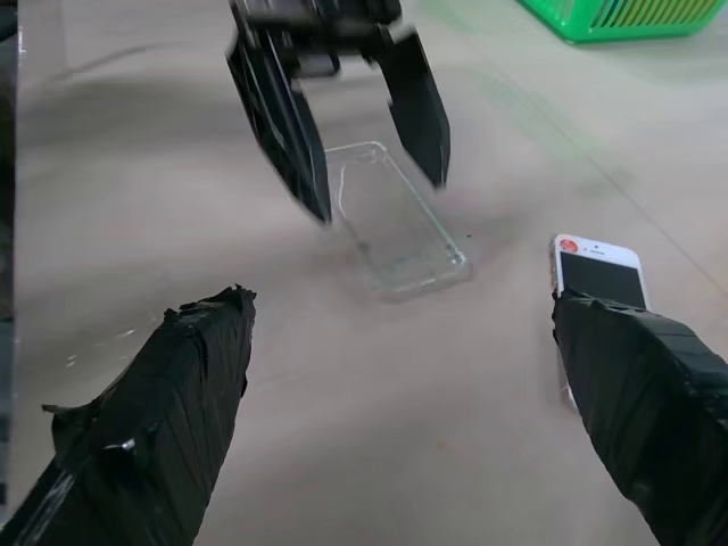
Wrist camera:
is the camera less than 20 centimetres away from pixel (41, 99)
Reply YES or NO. NO.
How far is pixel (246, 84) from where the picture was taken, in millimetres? It's about 169 millimetres away.
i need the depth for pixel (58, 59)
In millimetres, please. About 337 millimetres from the camera.
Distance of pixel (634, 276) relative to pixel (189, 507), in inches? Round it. About 11 inches apart.
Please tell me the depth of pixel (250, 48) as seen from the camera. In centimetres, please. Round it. Depth: 17 centimetres.
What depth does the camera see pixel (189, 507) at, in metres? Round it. Roughly 0.07 metres.
